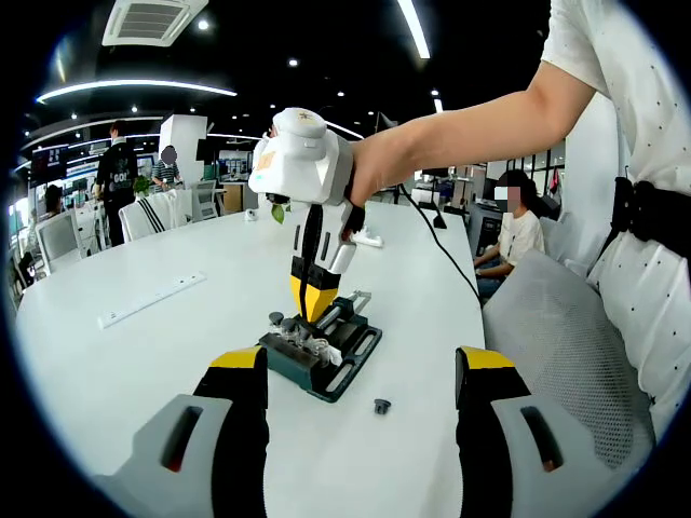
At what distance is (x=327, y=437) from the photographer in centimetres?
17.4

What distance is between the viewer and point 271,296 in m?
0.419

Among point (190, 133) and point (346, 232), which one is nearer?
point (346, 232)

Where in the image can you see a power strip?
(151, 299)

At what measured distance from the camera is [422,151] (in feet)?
0.545

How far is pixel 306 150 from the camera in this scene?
0.128 m

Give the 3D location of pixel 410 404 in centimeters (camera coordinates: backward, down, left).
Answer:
(-21.7, 18.6, -7.7)

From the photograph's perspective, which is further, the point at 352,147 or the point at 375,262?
the point at 375,262

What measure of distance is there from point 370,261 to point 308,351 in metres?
0.410

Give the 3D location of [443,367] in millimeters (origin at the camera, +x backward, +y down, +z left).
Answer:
(-271, 169, -138)

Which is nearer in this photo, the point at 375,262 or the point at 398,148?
the point at 398,148

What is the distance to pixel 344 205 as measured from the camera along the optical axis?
0.569 feet

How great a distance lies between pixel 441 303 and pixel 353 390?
27.4 cm

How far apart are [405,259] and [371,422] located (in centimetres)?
50.4

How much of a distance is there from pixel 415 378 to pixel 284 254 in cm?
49.1

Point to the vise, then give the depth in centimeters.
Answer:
[294, 362], 21.5 centimeters

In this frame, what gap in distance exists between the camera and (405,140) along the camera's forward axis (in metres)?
0.161

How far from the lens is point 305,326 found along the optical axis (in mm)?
242

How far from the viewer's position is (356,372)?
0.263 m
